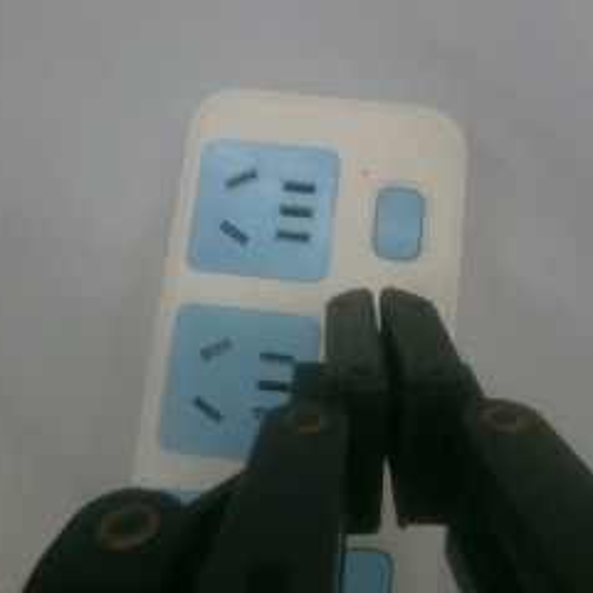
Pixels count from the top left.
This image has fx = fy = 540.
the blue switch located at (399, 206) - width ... 0.4 in
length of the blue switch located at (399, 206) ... 0.7 in
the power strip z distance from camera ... 5.2 in
